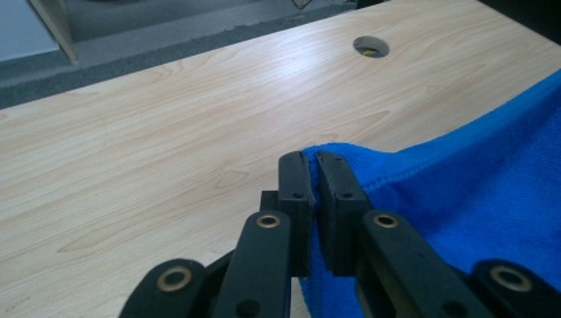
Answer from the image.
In this image, the depth of the point at (177,202) is roughly twenty-four centimetres.
The z-distance from the camera to the point at (499,15) is forty-five centimetres.
Of the point at (48,143) and the point at (318,58), the one with the larger depth is the point at (318,58).
Of the point at (33,24) and the point at (353,139), the lower depth value goes to the point at (353,139).
The camera sees the point at (127,171) at a depth of twenty-six centimetres.
